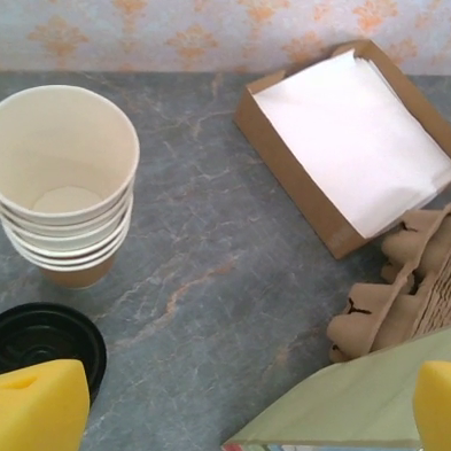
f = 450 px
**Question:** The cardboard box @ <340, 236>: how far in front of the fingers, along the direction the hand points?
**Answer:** The cardboard box @ <340, 236>: 0.34 m.

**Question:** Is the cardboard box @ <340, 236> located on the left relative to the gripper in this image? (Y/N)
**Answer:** N

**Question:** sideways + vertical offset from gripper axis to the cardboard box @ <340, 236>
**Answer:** Move the gripper 0.09 m right and 0.15 m down.

